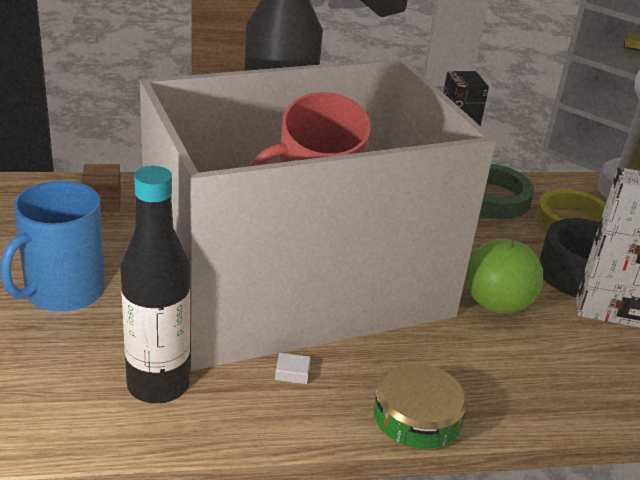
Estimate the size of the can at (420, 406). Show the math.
Physical span ≈ 8.3 cm
Edge pixels: (375, 397), (464, 415)
Span in the image = √((464 − 375)² + (415 − 397)²) = 91 px
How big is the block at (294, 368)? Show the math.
Physical span ≈ 3.0 cm
Edge pixels: (277, 366), (308, 370)
Span in the image = √((308 − 277)² + (370 − 366)²) = 31 px
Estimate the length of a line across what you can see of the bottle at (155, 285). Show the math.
Physical span ≈ 5.8 cm
Edge pixels: (121, 285), (189, 285)
Span in the image = 189 − 121 = 68 px
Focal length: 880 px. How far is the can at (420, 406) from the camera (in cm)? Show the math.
Distance = focal length × physical span ÷ span in the image = 880 × 8.3 ÷ 91 = 80.3 cm
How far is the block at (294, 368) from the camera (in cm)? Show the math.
Distance = focal length × physical span ÷ span in the image = 880 × 3.0 ÷ 31 = 85.2 cm
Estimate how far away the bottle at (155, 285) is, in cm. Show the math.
Distance = focal length × physical span ÷ span in the image = 880 × 5.8 ÷ 68 = 75.1 cm
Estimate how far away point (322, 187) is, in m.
0.80
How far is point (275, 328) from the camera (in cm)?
87.6
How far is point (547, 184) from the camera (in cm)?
123.2
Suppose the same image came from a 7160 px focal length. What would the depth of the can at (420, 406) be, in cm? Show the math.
Distance = focal length × physical span ÷ span in the image = 7160 × 8.3 ÷ 91 = 653.1 cm
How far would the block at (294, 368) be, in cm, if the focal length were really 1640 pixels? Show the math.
Distance = focal length × physical span ÷ span in the image = 1640 × 3.0 ÷ 31 = 158.7 cm
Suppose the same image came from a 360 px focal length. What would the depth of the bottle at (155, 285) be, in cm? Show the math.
Distance = focal length × physical span ÷ span in the image = 360 × 5.8 ÷ 68 = 30.7 cm
